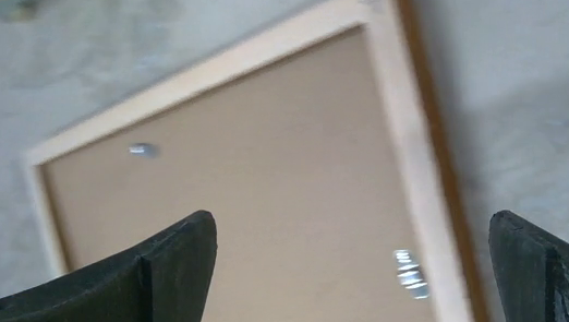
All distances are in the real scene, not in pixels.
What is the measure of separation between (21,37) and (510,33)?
393 mm

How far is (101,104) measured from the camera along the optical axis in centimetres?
36.1

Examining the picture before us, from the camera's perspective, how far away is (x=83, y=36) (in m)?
0.364

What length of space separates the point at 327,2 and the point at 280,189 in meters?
0.100

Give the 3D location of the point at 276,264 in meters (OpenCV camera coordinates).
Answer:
(-0.004, 0.059, 0.270)

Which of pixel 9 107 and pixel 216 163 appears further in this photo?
pixel 9 107

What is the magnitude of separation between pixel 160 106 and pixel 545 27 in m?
0.230

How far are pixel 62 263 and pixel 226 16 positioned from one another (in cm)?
27.7

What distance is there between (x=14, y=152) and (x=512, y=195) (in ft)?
1.423

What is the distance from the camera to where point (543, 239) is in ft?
0.347

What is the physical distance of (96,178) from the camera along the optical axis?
0.379 m

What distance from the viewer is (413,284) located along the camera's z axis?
21.5 cm

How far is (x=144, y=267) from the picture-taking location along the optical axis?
0.104 meters

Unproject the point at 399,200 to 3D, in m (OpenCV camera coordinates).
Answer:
(0.053, 0.018, 0.214)

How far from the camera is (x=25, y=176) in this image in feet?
1.489

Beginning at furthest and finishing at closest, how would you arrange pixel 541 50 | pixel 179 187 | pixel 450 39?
pixel 179 187
pixel 450 39
pixel 541 50

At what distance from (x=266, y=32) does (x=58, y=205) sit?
0.265m

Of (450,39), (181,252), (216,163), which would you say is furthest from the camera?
(216,163)

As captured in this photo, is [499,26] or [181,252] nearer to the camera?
[181,252]

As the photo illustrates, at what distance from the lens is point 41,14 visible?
15.60 inches

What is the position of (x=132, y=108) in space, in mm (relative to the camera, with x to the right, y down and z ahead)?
(-99, -34, 334)

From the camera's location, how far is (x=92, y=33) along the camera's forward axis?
35.7cm
